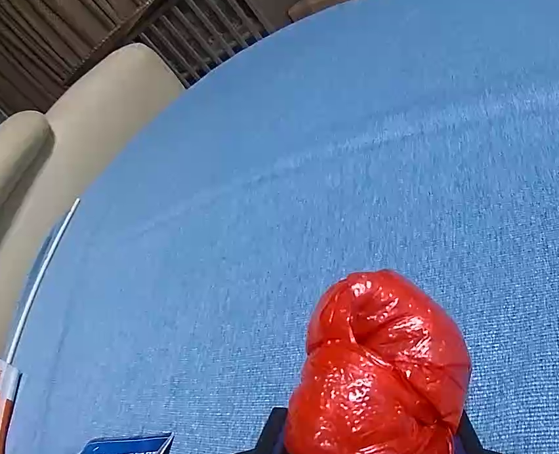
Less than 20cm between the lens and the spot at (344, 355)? yes
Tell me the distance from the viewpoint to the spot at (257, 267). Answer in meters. I'd estimate 0.243m.
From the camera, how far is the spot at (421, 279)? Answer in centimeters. Approximately 16.6cm.
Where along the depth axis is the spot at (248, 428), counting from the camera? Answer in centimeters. I'd say 17.1cm.
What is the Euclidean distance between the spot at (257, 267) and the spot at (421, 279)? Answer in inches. About 4.2in.
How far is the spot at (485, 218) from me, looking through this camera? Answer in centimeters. Estimated at 16.6cm.
